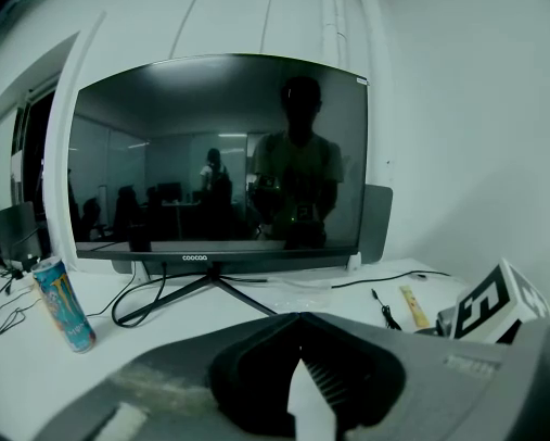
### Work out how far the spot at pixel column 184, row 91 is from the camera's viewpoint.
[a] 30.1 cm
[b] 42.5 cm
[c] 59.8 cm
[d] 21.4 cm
d

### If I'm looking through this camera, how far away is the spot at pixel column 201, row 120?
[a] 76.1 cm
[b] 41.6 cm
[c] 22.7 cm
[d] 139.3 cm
c

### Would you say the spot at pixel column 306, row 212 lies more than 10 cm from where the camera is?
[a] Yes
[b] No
a

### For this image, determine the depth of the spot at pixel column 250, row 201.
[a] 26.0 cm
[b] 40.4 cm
a

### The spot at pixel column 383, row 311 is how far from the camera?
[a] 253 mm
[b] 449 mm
a

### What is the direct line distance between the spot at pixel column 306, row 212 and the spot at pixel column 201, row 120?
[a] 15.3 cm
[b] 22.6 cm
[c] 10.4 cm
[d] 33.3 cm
b

